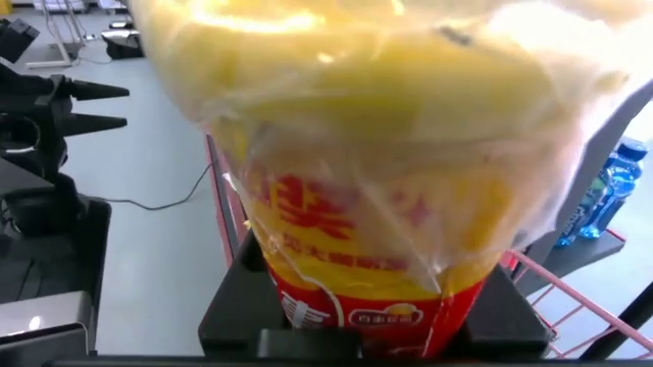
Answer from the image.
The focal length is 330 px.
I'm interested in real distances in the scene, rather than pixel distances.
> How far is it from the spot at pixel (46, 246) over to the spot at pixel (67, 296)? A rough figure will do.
4 in
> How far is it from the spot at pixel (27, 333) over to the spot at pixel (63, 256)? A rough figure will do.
4 in
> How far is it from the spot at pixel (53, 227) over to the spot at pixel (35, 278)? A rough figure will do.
3 in
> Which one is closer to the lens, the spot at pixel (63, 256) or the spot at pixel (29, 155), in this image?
The spot at pixel (29, 155)
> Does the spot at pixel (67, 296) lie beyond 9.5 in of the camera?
Yes
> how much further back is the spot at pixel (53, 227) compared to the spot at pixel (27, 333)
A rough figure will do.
4 in
